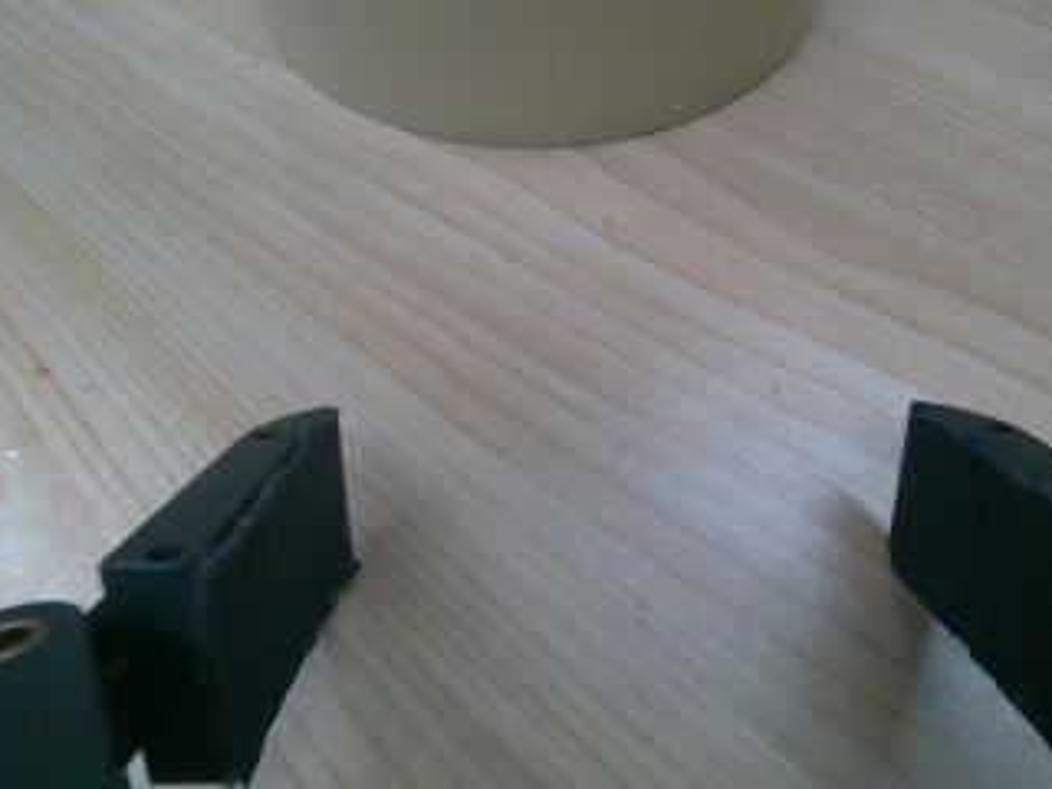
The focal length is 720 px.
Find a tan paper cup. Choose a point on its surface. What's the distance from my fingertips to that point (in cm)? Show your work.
Where the fingertips would meet: pixel (617, 435), depth ≈ 11.2 cm
Tan paper cup: pixel (498, 73), depth ≈ 12.9 cm
Ahead = object depth - fingertip depth = 12.9 - 11.2 = 1.7 cm
Right of the fingertips ≈ -2.0 cm
Down from the fingertips ≈ -6.4 cm
Total distance = sqrt(ahead^2 + right^2 + down^2) = sqrt(1.7^2 + (-2.0)^2 + (-6.4)^2) = 6.9 cm
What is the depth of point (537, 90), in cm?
13.1
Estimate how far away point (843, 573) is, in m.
0.100
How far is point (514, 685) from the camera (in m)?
0.093
